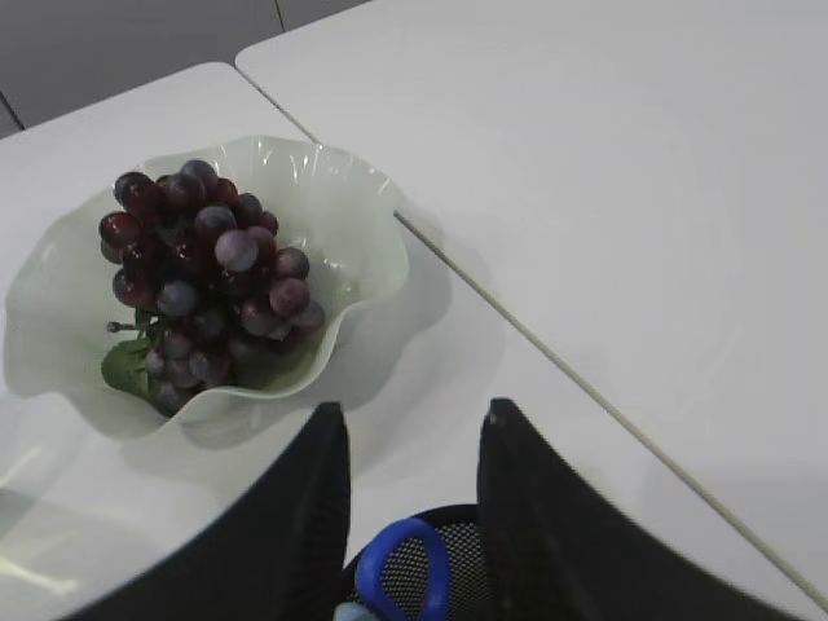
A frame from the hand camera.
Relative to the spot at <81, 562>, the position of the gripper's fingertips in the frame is higher.
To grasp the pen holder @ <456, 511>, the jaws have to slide right.
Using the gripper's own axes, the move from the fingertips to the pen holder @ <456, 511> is 0.013 m right, 0.058 m down and 0.036 m forward.
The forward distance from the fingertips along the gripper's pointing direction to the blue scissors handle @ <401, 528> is 0.030 m.
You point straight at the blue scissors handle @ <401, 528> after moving 0.002 m left and 0.057 m down.
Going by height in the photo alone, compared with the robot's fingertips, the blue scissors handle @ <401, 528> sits lower.
